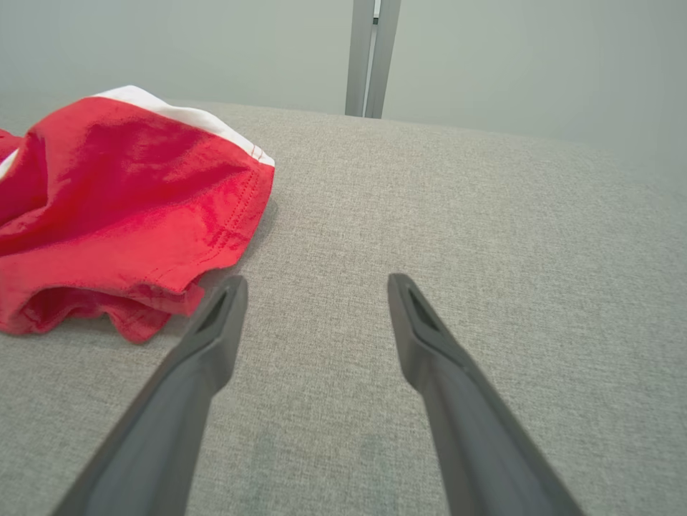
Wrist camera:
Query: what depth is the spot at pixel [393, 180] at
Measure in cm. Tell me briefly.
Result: From the lens, the spot at pixel [393, 180] is about 30.1 cm away.
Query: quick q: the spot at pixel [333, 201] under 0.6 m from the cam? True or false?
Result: true
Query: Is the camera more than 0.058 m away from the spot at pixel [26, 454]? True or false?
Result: true
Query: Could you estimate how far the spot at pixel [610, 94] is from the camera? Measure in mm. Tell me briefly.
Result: Relative to the camera, the spot at pixel [610, 94] sits at a depth of 646 mm.
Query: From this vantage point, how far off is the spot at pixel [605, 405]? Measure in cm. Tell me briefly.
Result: In this image, the depth of the spot at pixel [605, 405] is roughly 18.6 cm.
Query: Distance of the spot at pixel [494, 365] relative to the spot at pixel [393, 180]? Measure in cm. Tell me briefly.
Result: The distance from the spot at pixel [393, 180] to the spot at pixel [494, 365] is 16.6 cm.
